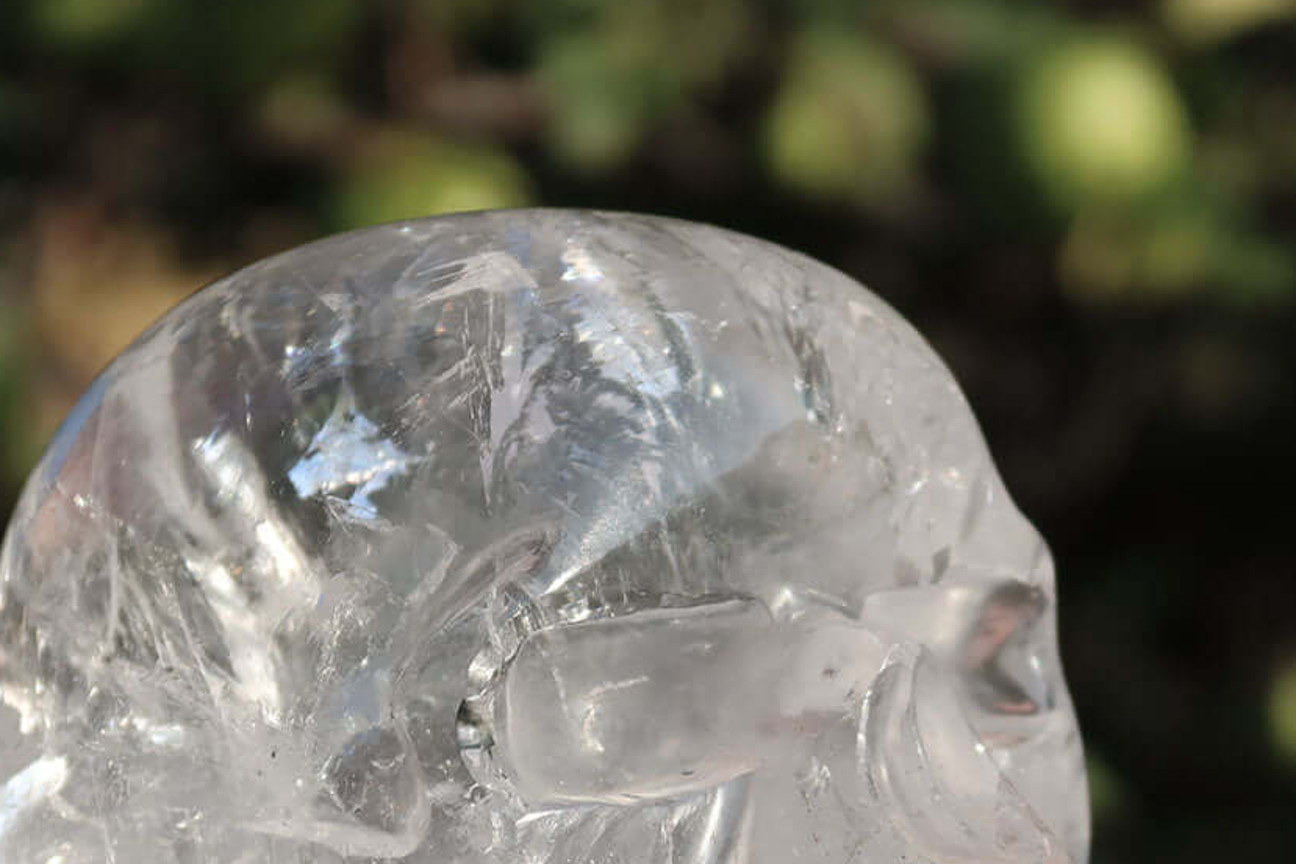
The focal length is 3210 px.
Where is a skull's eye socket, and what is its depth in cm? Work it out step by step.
Pixel: (1009, 653)
Edge pixels: (1010, 581), (1016, 730)
Size in pixels = √((1016 - 1010)² + (730 - 581)²) = 149 px
Actual size ≈ 1.3 cm
Depth = focal length · actual size / size in pixels = 3210 · 1.3 / 149 = 28.0 cm
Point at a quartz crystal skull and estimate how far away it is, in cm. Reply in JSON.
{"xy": [574, 838], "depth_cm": 25.2}
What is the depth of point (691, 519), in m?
0.25
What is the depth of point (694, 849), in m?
0.25
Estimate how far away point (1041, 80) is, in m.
0.32
